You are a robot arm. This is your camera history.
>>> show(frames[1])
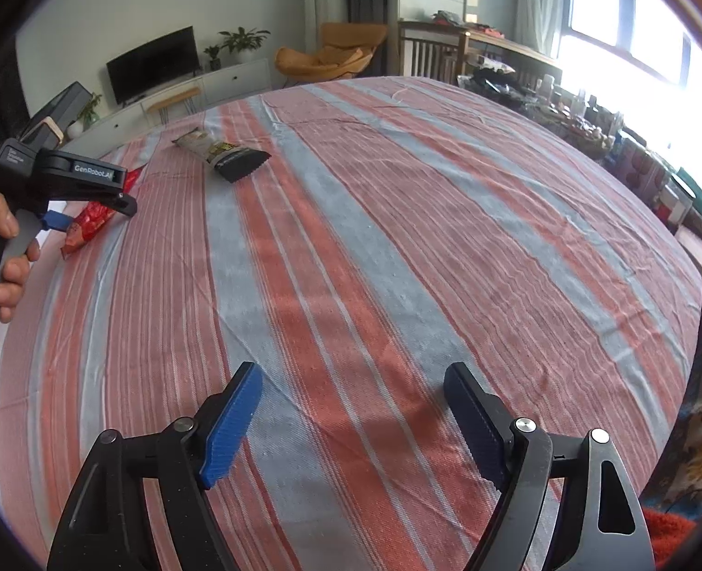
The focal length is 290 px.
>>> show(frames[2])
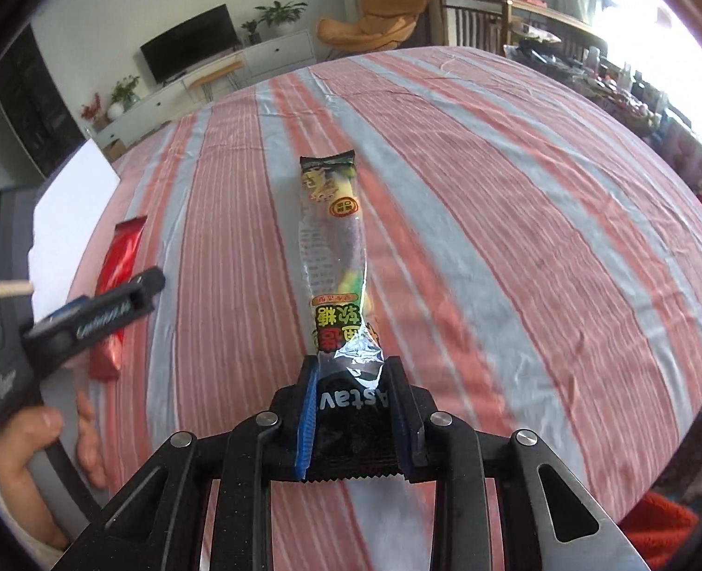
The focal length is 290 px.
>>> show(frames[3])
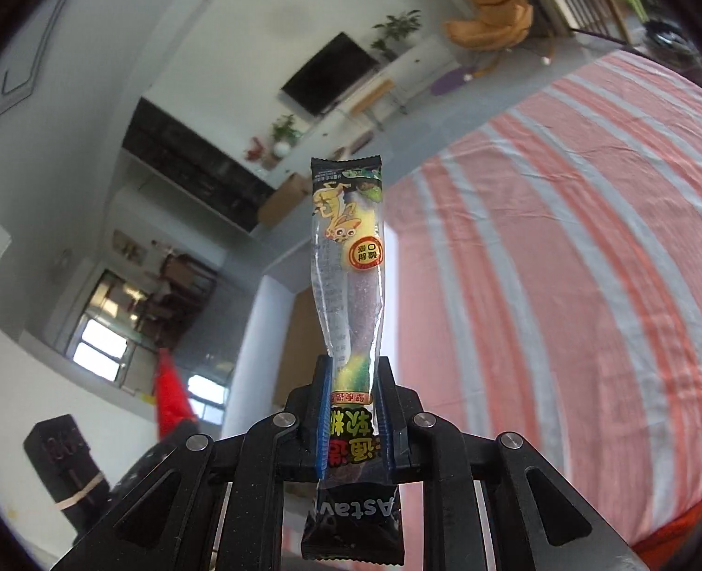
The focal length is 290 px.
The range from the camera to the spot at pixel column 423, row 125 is 181.3 centimetres.
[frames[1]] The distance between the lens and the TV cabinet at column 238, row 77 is 191.8 centimetres.
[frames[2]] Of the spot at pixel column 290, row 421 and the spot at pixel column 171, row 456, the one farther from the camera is the spot at pixel column 290, row 421.
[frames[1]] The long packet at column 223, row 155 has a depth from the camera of 22.8 centimetres.
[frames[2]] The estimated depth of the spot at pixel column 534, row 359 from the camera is 11.6 centimetres.
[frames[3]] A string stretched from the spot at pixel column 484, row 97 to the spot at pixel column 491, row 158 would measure 153.9 centimetres.
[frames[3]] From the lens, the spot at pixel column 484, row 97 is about 143.9 centimetres away.
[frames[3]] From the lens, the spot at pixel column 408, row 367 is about 37.5 centimetres away.
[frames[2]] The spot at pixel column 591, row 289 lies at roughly 12.7 centimetres from the camera.
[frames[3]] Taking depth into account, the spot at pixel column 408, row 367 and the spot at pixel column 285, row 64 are 296.2 centimetres apart.
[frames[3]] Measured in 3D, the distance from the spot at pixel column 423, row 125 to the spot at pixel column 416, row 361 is 197.2 centimetres.
